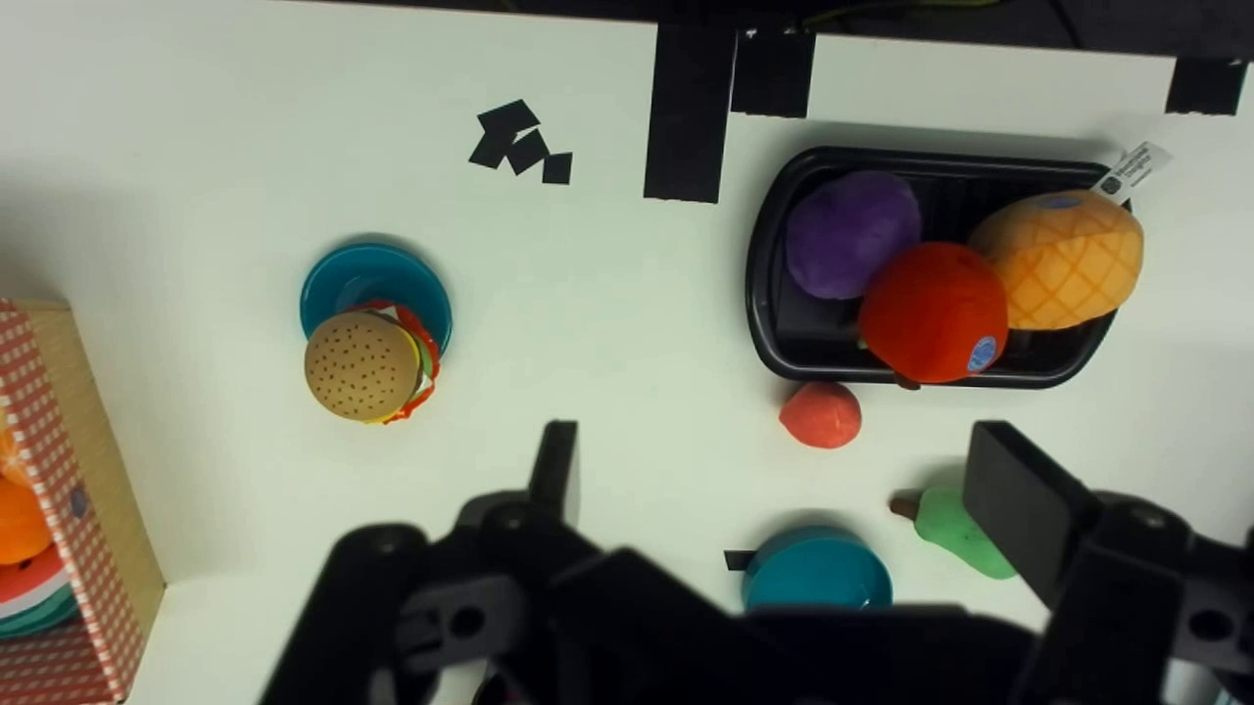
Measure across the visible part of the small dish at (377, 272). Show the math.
Physical size ≈ 9.8 cm
Edges: (302, 286), (449, 300)
Size in the image = sqrt((449 - 302)^2 + (300 - 286)^2) = 148 px
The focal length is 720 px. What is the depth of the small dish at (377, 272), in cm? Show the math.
Distance from the camera = focal length * physical size / size in the image = 720 * 9.8 / 148 = 47.7 cm
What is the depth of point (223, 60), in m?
0.444
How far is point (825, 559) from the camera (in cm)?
56.3
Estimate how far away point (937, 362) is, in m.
0.397
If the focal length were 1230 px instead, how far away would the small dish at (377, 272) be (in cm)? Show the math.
Distance from the camera = focal length * physical size / size in the image = 1230 * 9.8 / 148 = 81.4 cm
